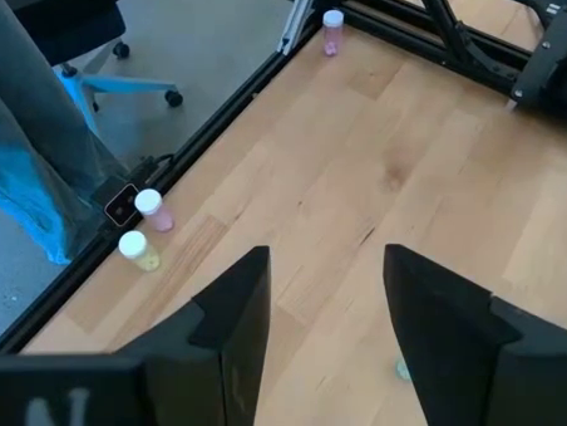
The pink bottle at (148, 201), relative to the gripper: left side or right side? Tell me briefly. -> The pink bottle at (148, 201)? left.
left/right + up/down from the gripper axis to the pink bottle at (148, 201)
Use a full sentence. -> Move the gripper 164 mm to the left and 103 mm down.
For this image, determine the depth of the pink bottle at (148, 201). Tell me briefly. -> Estimated at 427 mm.
